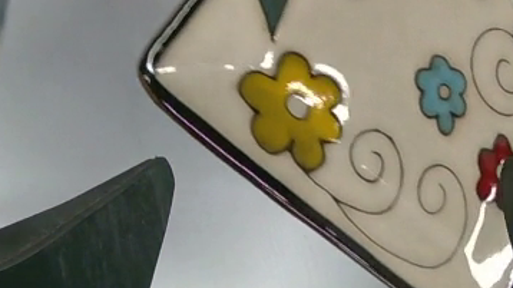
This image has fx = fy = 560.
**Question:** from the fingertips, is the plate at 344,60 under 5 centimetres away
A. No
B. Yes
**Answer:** A

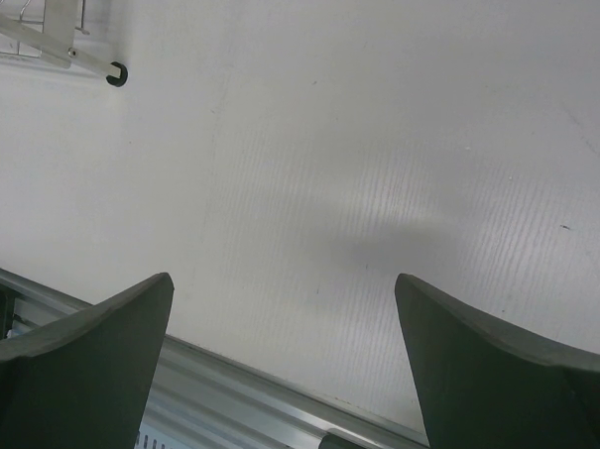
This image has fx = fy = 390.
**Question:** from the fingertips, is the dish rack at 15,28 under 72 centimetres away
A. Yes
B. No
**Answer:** A

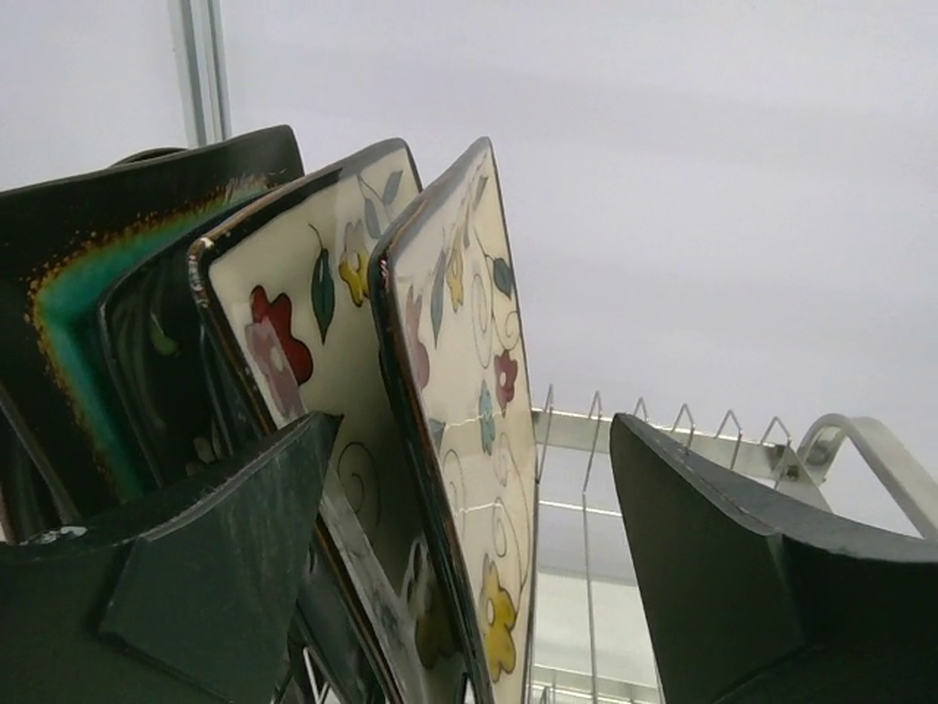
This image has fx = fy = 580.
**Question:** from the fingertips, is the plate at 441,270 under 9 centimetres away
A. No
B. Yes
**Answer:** B

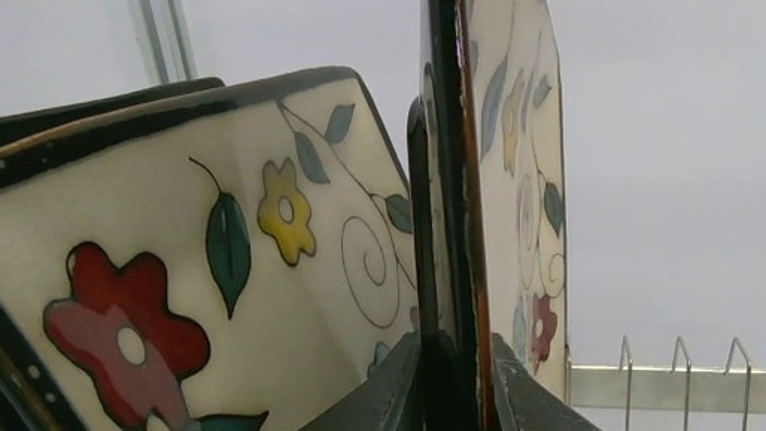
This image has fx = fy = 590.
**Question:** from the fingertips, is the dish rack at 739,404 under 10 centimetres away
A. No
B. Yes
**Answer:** A

